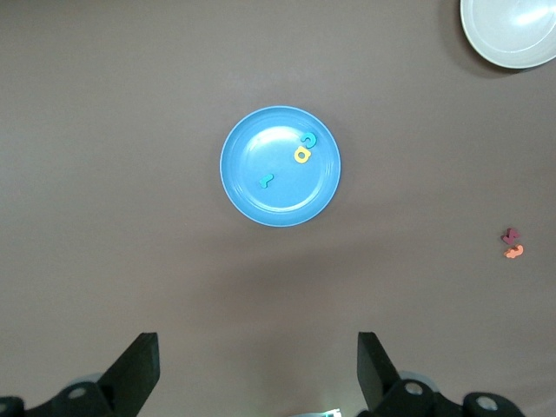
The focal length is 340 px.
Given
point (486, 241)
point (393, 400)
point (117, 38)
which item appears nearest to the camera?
point (393, 400)

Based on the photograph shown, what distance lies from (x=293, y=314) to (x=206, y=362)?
0.197 m

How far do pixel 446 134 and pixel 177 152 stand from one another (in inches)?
17.89

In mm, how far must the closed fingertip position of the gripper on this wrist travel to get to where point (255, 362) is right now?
535

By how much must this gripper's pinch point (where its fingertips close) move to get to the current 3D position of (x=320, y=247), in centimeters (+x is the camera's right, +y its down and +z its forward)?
(8.0, 0.0, 43.6)

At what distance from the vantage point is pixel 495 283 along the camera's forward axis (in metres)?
0.611

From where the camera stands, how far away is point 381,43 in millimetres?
534

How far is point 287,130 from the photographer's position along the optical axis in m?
0.554

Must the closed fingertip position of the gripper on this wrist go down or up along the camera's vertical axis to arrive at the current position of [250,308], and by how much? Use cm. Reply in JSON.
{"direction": "down", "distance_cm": 11.7}

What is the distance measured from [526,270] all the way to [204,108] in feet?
2.090

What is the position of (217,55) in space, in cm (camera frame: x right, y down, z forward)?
(-10.1, -25.3, 53.9)

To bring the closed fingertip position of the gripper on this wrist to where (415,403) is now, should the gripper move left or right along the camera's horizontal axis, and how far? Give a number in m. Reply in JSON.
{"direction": "right", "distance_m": 0.049}

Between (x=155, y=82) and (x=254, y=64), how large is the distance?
6.43 inches

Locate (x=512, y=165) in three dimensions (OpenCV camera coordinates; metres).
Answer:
(0.395, -0.080, 0.569)

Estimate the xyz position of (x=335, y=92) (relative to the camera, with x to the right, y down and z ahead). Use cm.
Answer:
(9.0, -19.6, 54.9)

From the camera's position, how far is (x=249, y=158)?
563mm

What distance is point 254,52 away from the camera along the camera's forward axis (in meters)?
0.538

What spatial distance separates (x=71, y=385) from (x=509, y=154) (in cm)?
66.5

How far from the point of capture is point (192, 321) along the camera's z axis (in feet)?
2.071

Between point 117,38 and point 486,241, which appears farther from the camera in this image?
point 486,241

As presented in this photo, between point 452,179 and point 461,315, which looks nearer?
point 452,179

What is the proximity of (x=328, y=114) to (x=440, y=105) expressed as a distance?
0.185 meters

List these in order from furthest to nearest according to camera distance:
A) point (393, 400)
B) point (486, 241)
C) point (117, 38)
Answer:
1. point (486, 241)
2. point (117, 38)
3. point (393, 400)

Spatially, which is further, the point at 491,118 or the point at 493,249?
the point at 493,249

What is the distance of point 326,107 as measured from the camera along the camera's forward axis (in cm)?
55.4

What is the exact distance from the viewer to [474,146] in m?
0.564

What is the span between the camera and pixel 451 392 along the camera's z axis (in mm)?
655
